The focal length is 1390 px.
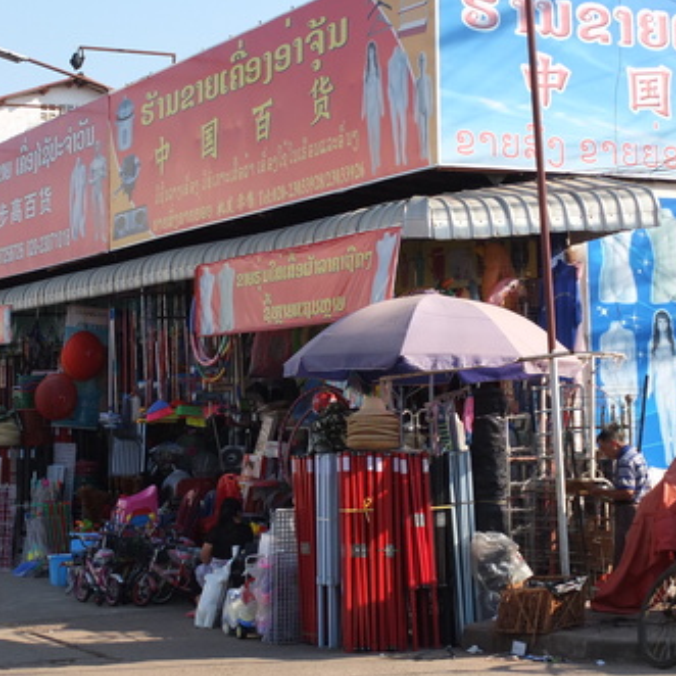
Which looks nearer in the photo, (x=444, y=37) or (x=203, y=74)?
(x=444, y=37)

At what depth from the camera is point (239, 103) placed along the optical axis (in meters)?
14.0

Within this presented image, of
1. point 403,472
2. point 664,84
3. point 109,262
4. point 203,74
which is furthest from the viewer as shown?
point 109,262

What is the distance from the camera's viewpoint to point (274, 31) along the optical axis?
13493 millimetres

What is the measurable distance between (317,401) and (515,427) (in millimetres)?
1731

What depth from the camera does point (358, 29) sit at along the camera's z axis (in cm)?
1230

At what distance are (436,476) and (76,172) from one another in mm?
8578

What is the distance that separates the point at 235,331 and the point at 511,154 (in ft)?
10.5

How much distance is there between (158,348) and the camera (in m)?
16.1

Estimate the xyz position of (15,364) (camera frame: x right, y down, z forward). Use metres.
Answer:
(-4.48, 0.37, 19.30)

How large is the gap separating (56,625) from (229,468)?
10.3 ft

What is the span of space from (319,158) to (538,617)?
4.91m

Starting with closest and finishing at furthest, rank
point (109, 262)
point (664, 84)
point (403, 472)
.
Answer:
1. point (403, 472)
2. point (664, 84)
3. point (109, 262)

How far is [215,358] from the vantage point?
1423 cm

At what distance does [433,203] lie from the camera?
10830mm

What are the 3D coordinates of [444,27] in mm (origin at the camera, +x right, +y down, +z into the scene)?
(876, -2561, 11433)

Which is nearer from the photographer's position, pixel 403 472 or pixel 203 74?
pixel 403 472

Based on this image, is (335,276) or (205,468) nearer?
(335,276)

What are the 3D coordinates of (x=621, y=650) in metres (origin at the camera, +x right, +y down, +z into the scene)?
(1.93, 2.13, 9.51)

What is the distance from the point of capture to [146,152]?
51.9ft

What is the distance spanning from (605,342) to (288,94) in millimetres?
3834

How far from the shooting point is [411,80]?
38.1 ft

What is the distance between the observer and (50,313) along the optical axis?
18.2 meters
